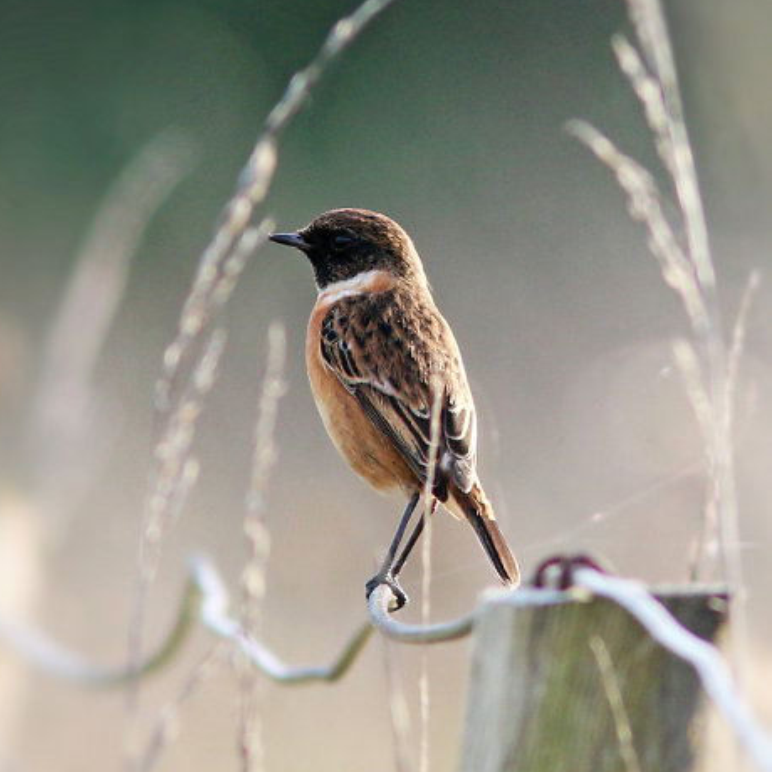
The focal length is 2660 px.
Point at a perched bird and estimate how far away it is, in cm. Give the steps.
Pixel: (391, 378)
Edge pixels: (333, 208), (507, 584)
Apparent span = sqrt((507 - 333)^2 + (584 - 208)^2) = 414 px
Actual span: about 12.1 cm
Distance from the camera = focal length * actual span / apparent span = 2660 * 12.1 / 414 = 77.7 cm
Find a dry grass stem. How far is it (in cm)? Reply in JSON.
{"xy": [183, 415], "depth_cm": 75.4}
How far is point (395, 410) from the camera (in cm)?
76.4
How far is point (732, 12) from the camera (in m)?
0.942
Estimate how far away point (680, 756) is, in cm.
62.9
